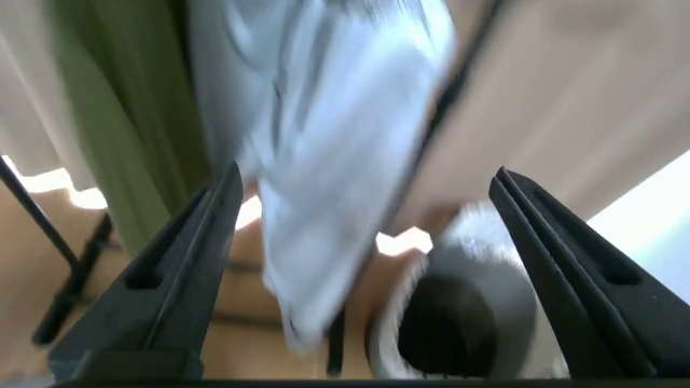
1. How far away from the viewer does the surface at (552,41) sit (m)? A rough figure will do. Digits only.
0.70
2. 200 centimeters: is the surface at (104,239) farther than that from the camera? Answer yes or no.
no
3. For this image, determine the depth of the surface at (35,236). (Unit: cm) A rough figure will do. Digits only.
95
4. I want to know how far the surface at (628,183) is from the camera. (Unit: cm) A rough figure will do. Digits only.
93
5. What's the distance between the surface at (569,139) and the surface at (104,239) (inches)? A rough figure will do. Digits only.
51
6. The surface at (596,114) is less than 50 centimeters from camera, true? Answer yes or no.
no
